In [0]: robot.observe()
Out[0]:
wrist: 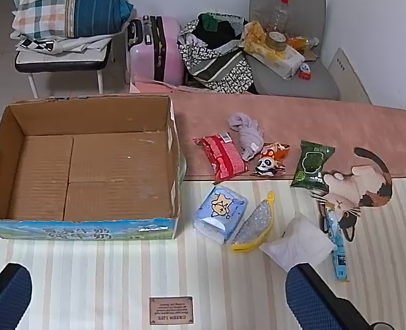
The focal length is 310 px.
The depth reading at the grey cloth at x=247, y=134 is 66.0 cm.
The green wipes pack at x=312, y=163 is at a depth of 65.0 cm.
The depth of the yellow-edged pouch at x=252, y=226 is 55.8 cm.
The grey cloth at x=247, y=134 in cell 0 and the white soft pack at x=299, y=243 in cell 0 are 25.6 cm apart.
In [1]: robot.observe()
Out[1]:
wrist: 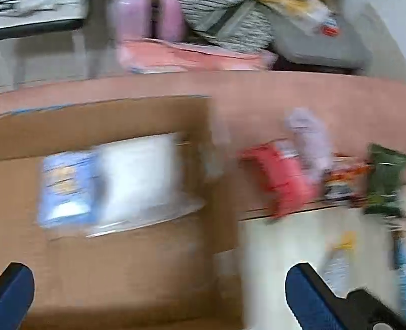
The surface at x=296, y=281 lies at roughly 10.2 cm from the camera.
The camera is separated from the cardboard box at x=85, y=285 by 33.6 cm.
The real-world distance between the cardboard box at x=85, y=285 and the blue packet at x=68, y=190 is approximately 12.0 cm.
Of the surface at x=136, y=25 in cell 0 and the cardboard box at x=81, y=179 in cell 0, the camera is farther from the surface at x=136, y=25 in cell 0.
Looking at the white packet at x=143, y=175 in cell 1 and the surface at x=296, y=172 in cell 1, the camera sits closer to the white packet at x=143, y=175 in cell 1.
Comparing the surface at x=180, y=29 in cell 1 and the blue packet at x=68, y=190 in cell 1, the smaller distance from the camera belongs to the blue packet at x=68, y=190 in cell 1.
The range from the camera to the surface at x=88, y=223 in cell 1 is 33.3 cm.
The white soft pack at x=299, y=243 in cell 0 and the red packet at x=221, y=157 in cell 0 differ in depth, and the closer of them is the white soft pack.
